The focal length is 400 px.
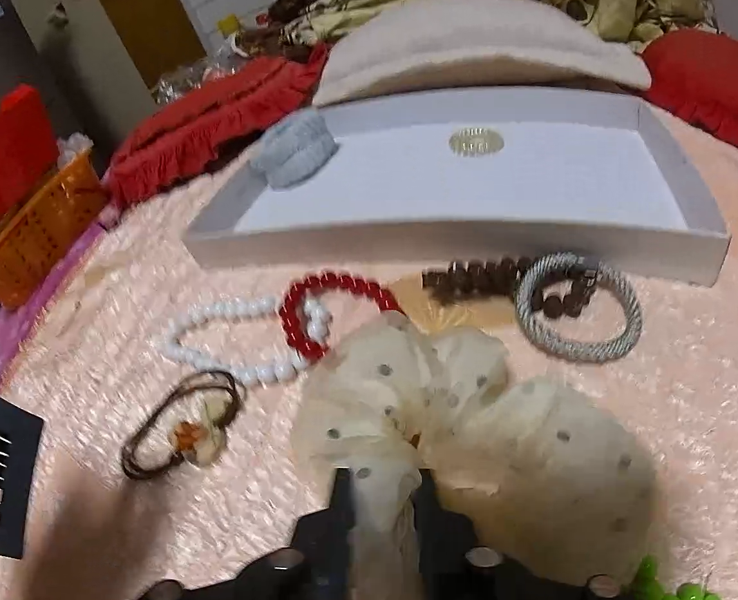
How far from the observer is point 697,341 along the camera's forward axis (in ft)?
0.439

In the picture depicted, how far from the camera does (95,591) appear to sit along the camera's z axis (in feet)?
0.403

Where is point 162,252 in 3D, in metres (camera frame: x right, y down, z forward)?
(-0.188, -0.051, 0.330)

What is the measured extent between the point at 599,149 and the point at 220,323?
30.1cm

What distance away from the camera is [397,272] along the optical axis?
8.39 inches

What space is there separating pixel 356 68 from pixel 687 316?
0.419m

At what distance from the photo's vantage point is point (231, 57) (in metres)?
0.866

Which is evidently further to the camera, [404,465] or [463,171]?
[463,171]

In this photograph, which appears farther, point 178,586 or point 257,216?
point 257,216

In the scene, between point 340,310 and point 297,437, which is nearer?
point 297,437

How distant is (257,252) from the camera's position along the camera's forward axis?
0.247 meters

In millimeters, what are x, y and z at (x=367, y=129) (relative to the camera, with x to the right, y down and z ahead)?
(-2, -173, 374)

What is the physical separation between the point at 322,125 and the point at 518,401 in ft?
1.002

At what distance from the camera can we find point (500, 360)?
131 mm

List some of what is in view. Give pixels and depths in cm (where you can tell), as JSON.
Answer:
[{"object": "silver bangle", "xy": [583, 354]}, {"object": "white box", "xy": [454, 249], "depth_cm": 19.7}, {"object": "red bracelet", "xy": [294, 319]}, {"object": "white bead necklace", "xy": [216, 336]}, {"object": "brown cord hair tie", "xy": [184, 433]}, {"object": "cream dotted scrunchie", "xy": [474, 401], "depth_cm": 12.2}]

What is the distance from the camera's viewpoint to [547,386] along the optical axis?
11.7 centimetres

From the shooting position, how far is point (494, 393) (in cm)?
12.5
